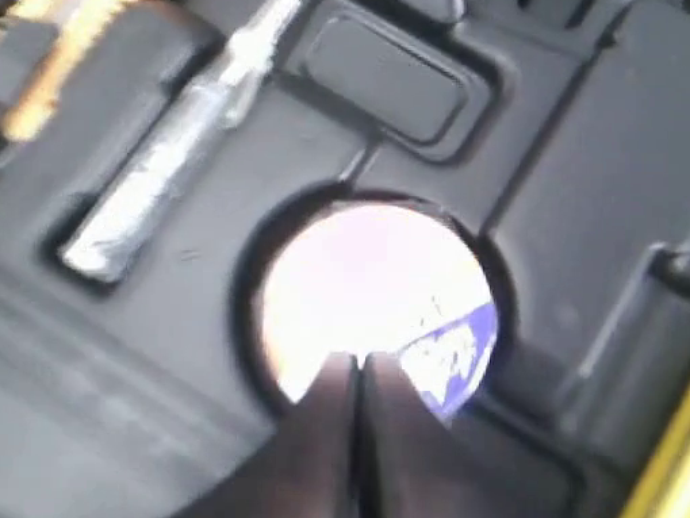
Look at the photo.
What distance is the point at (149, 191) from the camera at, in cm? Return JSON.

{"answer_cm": 14.0}

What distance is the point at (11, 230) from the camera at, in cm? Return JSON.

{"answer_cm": 14.4}

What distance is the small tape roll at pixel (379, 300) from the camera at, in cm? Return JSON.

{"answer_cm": 13.5}

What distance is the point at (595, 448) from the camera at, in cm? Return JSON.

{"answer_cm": 14.0}

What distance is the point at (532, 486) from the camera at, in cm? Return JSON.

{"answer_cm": 14.2}

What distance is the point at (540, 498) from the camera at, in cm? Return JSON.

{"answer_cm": 14.2}

